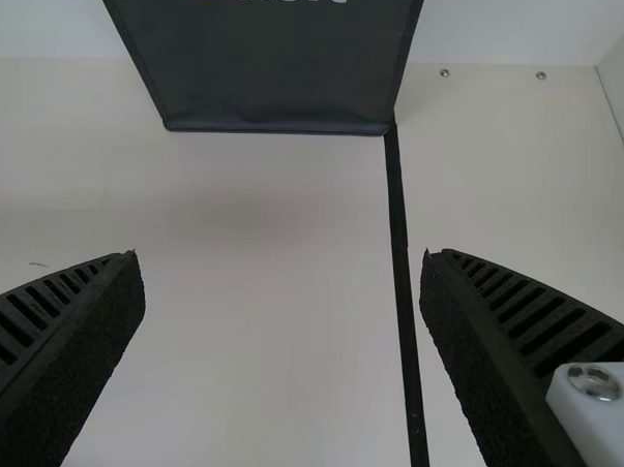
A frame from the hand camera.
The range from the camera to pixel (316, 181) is 19.9 inches.
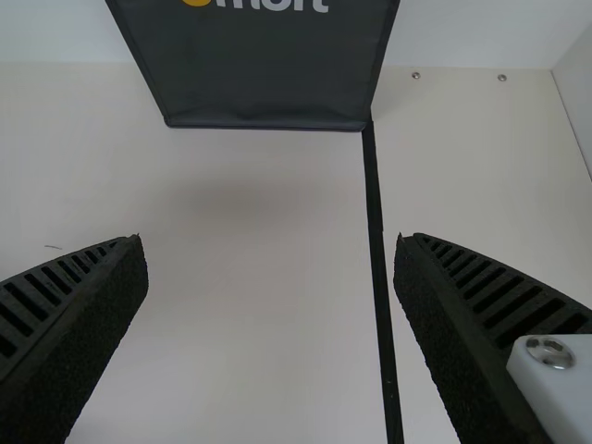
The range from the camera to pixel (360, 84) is 18.0 inches.
